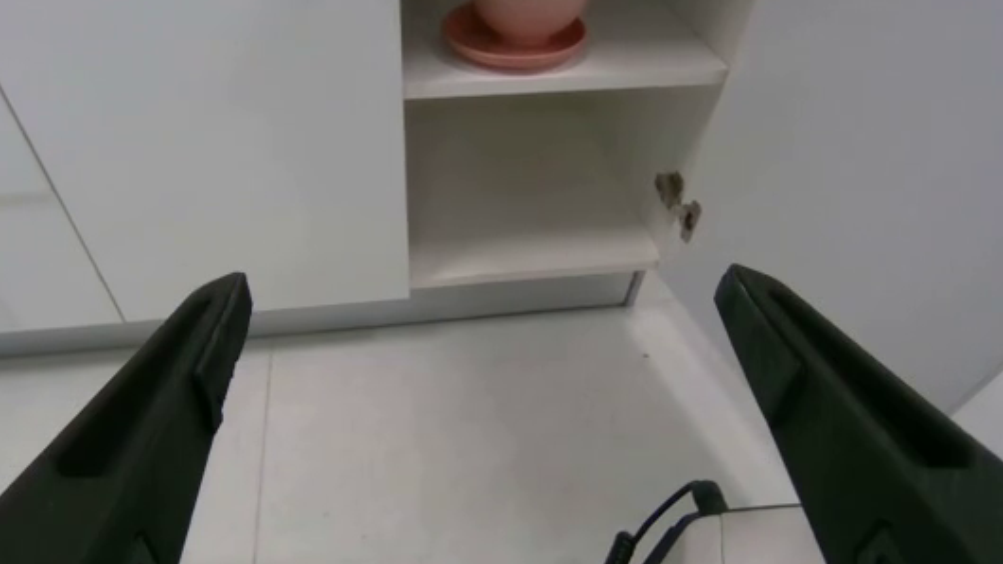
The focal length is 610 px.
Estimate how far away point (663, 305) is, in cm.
96.1
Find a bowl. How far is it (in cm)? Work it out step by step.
Pixel: (528, 8)
Edge pixels: (477, 12), (581, 12)
Apparent span = 581 - 477 = 104 px
Real span ≈ 11.5 cm
Distance from the camera = focal length * real span / apparent span = 610 * 11.5 / 104 = 67.5 cm
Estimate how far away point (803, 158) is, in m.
0.613
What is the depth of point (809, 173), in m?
0.609
